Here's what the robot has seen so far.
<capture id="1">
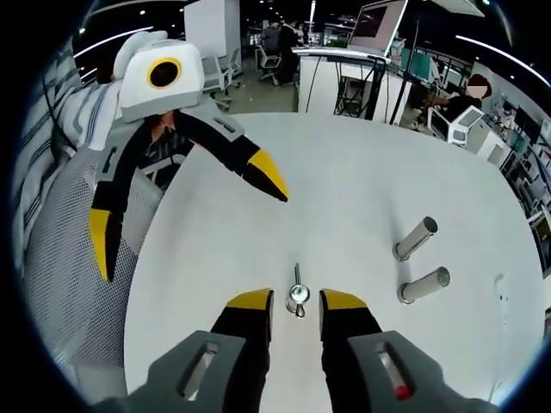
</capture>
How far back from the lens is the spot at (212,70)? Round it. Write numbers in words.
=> one hundred sixty-nine centimetres
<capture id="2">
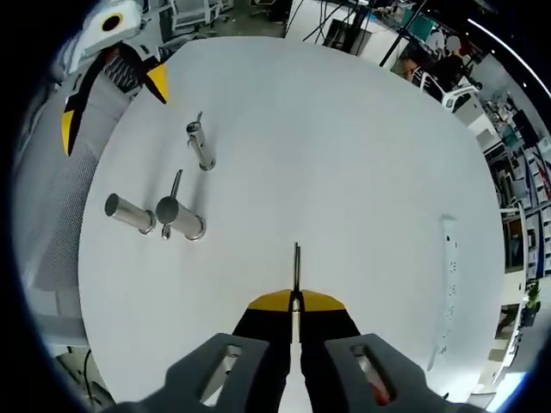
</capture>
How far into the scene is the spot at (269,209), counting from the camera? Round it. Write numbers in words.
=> nineteen centimetres
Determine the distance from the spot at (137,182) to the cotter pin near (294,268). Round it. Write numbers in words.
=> twenty-one centimetres
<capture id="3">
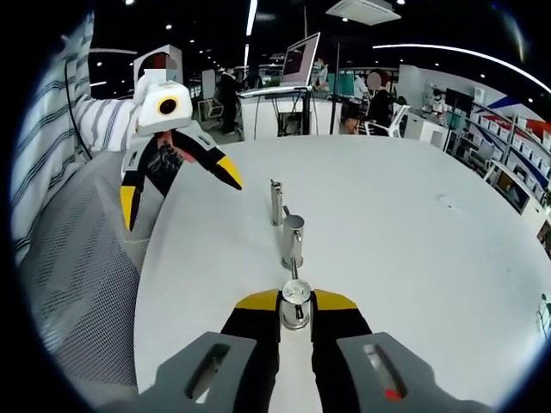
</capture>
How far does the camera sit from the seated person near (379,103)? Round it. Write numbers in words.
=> one hundred sixty centimetres
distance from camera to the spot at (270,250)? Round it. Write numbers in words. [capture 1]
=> nineteen centimetres
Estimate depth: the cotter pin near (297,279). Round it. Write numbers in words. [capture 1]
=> seventeen centimetres
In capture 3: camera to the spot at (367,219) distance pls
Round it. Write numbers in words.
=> twenty-six centimetres
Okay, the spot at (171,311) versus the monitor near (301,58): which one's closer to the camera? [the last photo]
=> the spot at (171,311)
